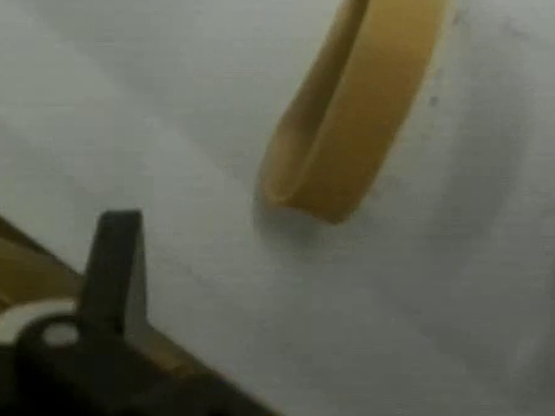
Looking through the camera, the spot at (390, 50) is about 14.3 cm away.
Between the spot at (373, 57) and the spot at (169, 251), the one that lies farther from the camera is the spot at (169, 251).
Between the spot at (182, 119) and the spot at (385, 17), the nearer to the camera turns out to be the spot at (385, 17).
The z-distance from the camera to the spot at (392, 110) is 14.7 cm.
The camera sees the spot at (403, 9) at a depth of 14.3 cm.
